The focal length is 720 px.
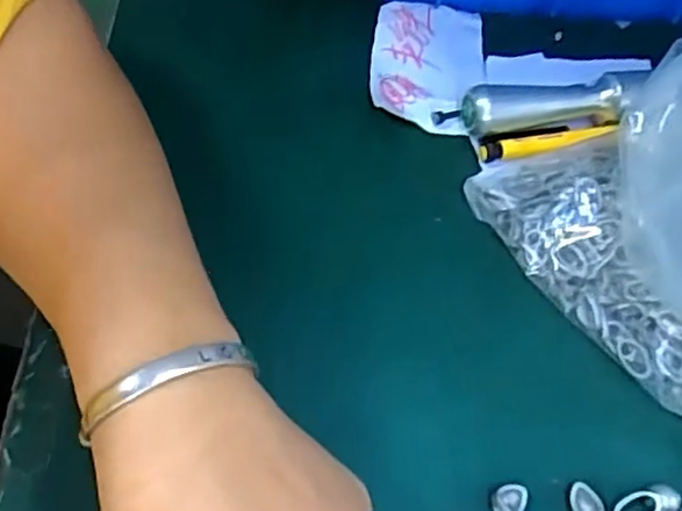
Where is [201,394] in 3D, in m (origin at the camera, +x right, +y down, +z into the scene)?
(-0.039, 0.038, 0.191)

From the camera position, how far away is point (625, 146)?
292 millimetres

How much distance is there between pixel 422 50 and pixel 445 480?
0.20m

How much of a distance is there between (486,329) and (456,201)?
55 mm

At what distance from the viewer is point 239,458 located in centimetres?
18.7

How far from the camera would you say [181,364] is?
19.2cm

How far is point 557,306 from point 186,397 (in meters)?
0.17

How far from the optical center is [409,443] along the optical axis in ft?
0.92

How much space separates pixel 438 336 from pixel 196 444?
0.464 feet

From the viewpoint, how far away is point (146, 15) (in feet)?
1.15

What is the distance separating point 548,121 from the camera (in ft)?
1.09

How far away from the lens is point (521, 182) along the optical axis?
316 millimetres

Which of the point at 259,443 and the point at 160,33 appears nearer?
the point at 259,443

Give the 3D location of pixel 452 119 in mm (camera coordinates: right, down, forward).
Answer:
(46, -61, 335)

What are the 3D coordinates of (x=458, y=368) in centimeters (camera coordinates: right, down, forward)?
(4.3, 4.4, 29.7)

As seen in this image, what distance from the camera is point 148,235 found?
0.717ft

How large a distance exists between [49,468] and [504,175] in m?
0.22

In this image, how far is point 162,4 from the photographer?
0.35 metres

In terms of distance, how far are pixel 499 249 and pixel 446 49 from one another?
0.10 m
